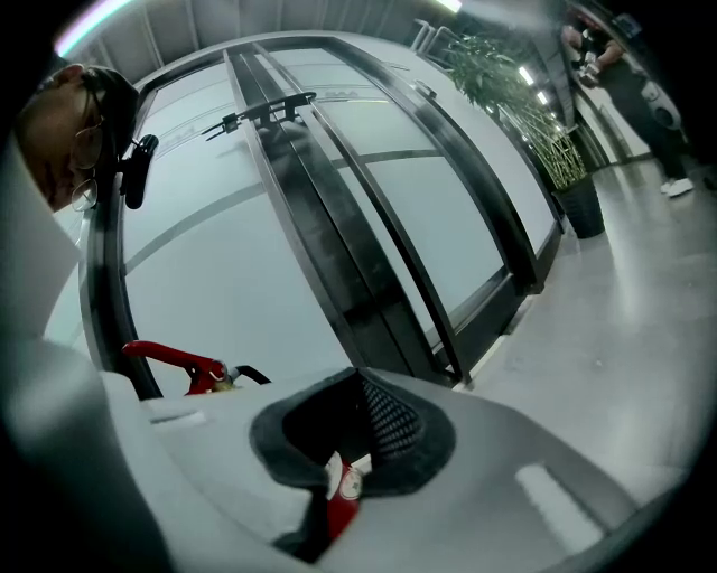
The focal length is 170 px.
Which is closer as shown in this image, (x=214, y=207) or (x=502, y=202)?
(x=214, y=207)

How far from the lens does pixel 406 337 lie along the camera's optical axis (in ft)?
1.54

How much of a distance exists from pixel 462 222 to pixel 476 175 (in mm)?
340

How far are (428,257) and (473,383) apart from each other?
0.45m

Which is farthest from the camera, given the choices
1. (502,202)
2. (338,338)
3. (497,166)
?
(497,166)

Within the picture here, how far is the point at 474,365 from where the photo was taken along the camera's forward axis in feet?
1.68

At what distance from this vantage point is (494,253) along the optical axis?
0.66m

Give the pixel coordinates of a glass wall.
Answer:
(275, 226)

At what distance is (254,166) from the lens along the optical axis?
0.43 meters

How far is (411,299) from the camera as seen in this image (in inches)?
19.43

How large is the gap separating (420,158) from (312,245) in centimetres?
63.9

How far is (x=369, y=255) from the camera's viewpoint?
47.4 centimetres

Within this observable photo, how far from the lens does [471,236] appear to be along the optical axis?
62.7 cm

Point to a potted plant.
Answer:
(528, 122)

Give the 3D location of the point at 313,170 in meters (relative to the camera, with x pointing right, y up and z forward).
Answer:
(-0.147, 0.365, 0.467)

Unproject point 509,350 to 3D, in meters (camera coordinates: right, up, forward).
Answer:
(0.547, -0.239, 0.477)

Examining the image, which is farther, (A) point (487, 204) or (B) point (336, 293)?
(A) point (487, 204)

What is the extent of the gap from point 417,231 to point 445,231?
13.5 cm

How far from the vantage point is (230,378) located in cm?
14.6
